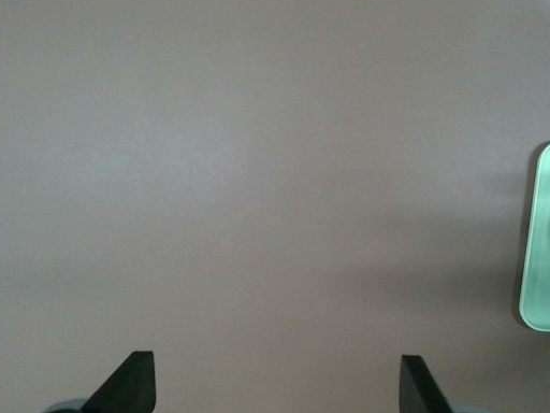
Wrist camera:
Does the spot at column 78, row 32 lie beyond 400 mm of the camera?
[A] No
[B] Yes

B

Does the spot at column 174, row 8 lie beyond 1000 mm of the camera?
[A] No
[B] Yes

A

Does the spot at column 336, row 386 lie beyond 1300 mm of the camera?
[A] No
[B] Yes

A

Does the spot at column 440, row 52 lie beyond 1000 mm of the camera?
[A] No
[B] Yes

A

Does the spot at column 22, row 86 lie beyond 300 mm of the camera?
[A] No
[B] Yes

B

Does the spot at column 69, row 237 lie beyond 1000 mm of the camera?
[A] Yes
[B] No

B

